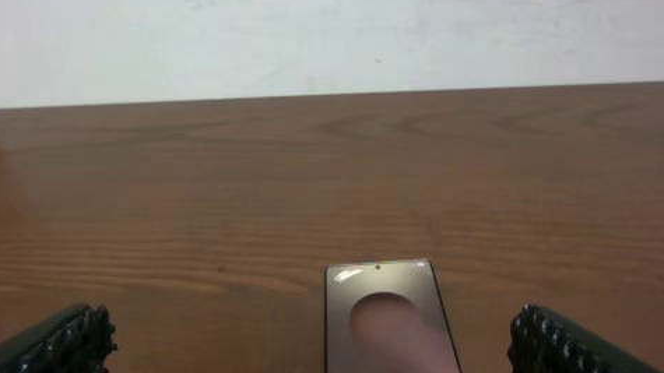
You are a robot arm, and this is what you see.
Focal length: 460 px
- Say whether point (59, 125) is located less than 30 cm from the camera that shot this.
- no
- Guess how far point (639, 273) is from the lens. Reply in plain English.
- Point (639, 273) appears at a camera distance of 32.1 cm.
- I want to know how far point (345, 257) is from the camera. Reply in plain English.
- Relative to the camera, point (345, 257) sits at a depth of 34.8 cm.
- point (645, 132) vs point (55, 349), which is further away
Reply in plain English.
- Of point (645, 132) and point (55, 349), the more distant from the viewpoint is point (645, 132).
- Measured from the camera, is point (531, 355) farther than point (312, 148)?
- no
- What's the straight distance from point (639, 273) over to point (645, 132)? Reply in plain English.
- Point (639, 273) and point (645, 132) sit about 22.5 cm from each other.
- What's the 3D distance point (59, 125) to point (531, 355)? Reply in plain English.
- Point (59, 125) and point (531, 355) sit about 63.3 cm from each other.
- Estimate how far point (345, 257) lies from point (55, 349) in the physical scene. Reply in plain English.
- The direct distance between point (55, 349) and point (345, 257) works out to 27.8 cm.
